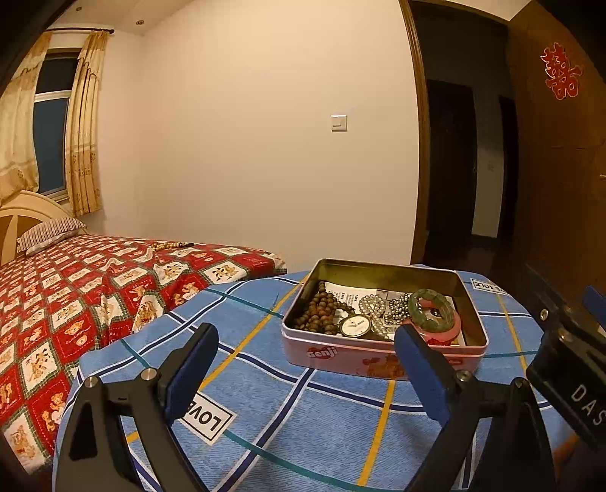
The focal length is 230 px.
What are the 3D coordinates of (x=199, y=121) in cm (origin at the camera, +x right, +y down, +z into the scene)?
(-72.9, -96.5, 128.0)

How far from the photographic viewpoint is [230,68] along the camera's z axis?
1086 mm

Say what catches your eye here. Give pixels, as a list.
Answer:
- bed (67,303)
- dark window (50,124)

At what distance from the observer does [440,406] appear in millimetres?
57

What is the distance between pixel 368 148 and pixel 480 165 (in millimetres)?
2083

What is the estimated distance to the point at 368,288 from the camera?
12.63 inches

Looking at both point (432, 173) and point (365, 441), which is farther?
point (432, 173)

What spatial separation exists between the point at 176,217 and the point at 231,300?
5.467 feet

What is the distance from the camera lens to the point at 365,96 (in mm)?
984

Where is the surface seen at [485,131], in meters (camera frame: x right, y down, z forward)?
(2.174, -1.564, 1.837)

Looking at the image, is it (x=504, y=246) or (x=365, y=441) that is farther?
(x=504, y=246)

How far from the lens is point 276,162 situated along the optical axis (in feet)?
4.139

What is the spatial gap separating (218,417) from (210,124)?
1631 millimetres

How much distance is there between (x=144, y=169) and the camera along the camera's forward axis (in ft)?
5.113

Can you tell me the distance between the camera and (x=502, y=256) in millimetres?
2125

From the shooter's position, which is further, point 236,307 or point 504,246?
point 504,246

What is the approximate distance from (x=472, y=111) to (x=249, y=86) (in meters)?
2.537

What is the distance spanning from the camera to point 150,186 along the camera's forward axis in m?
1.600
